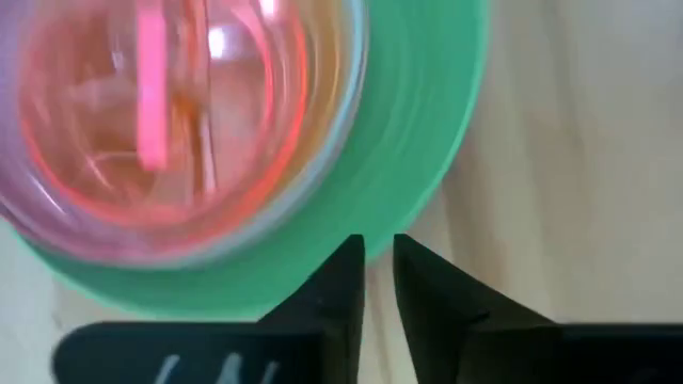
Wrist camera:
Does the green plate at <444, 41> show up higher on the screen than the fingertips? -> Yes.
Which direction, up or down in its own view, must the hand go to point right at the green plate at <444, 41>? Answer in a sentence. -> Head up to aim at the green plate at <444, 41>.
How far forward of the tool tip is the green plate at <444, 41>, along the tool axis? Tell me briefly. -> Close to 76 mm.
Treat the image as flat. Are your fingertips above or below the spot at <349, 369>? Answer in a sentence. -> In the image, the fingertips are above the spot at <349, 369>.
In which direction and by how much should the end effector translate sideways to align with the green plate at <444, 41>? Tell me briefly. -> Maybe 36 mm to the right.
